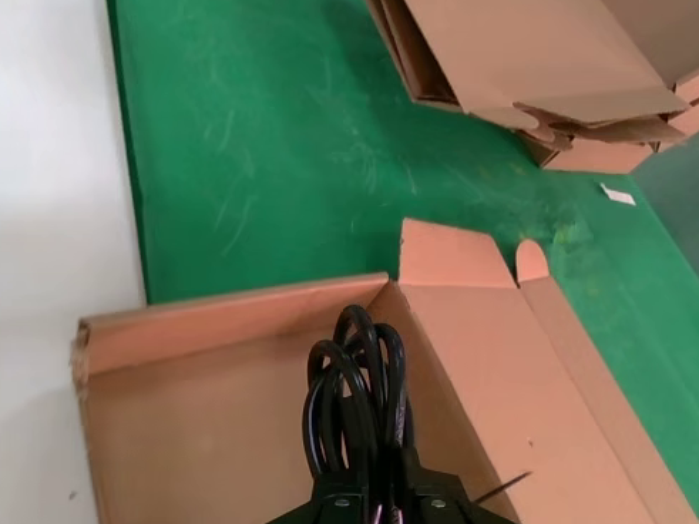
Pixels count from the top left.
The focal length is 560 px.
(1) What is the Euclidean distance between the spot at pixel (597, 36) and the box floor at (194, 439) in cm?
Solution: 47.0
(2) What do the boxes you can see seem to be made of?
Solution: Brown cardboard
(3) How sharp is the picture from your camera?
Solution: Slightly soft and grainy
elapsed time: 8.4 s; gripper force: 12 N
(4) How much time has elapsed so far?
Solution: 8.4 seconds have elapsed.
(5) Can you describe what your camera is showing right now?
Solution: A coiled bundle of black cable is at the gripper above an open cardboard box, with more cardboard on a green surface behind it.
